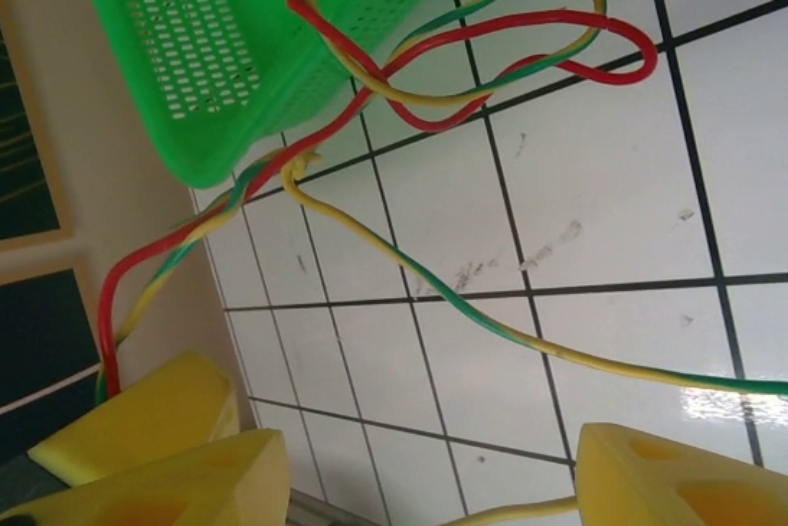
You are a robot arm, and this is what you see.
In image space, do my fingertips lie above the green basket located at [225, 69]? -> no
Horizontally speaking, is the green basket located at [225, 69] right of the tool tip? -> no
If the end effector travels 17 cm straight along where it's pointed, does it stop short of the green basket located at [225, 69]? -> yes
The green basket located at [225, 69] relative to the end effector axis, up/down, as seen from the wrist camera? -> 0.3 cm up
